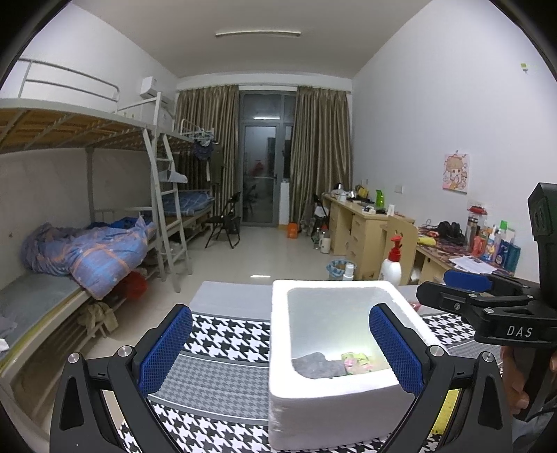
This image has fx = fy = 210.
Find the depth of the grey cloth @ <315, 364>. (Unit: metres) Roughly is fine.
approximately 0.23 metres
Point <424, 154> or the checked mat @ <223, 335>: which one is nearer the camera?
the checked mat @ <223, 335>
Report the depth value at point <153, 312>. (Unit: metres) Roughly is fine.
approximately 1.46 metres
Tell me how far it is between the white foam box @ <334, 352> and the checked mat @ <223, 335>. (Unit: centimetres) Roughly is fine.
approximately 22 centimetres
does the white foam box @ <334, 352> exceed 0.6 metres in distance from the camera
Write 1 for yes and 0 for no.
0
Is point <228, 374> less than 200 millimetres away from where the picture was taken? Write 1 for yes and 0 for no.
0
